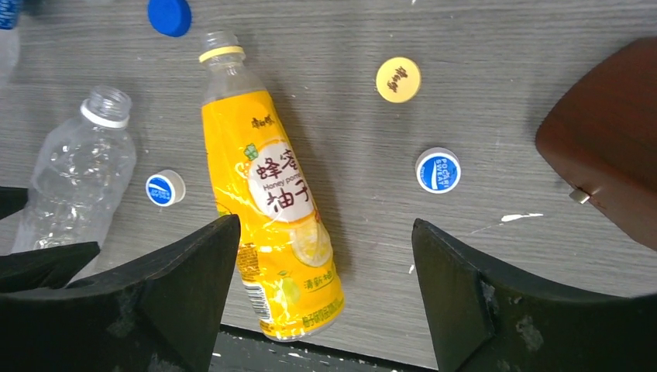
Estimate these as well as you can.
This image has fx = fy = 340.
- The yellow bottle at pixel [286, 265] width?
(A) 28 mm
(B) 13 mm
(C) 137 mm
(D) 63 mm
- (D)
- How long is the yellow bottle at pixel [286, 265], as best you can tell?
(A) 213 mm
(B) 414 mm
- (A)
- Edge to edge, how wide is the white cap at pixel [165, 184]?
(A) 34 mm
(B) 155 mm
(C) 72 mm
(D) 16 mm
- (A)
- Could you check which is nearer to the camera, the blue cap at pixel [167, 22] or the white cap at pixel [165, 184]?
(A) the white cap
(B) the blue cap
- (B)
